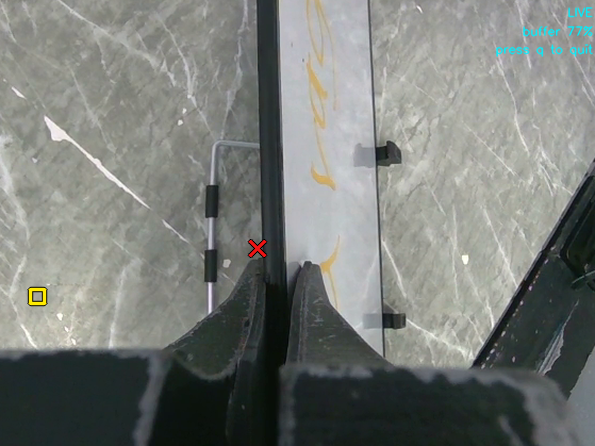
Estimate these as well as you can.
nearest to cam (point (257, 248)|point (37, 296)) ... Point (37, 296).
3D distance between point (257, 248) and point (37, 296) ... 166 millimetres.
